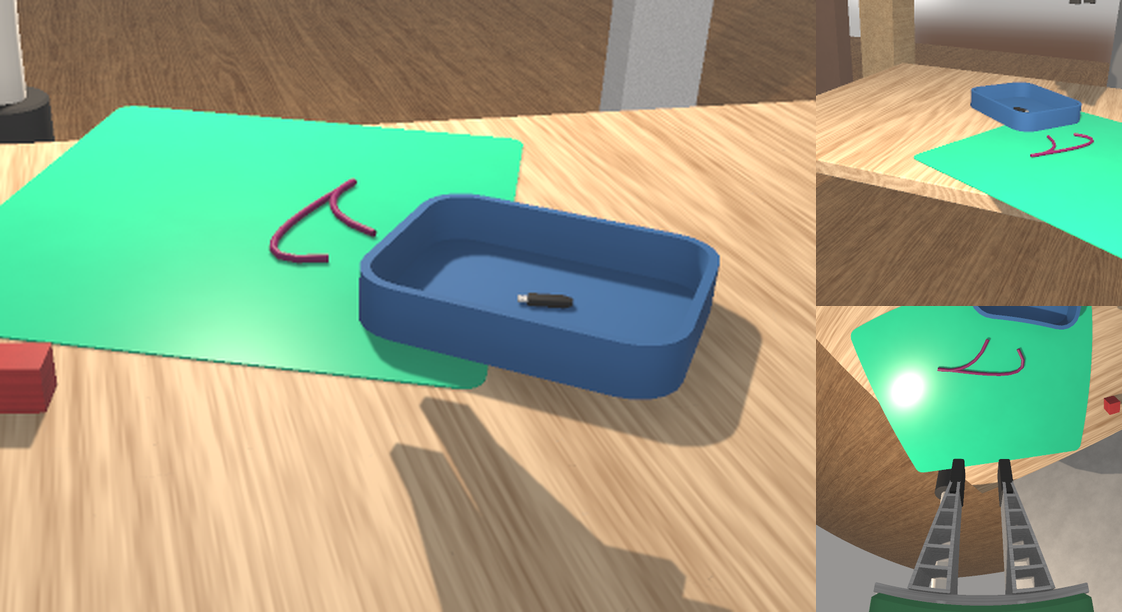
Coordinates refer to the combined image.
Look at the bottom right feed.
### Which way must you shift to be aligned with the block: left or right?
Right.

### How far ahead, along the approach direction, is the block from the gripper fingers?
Around 0.240 metres.

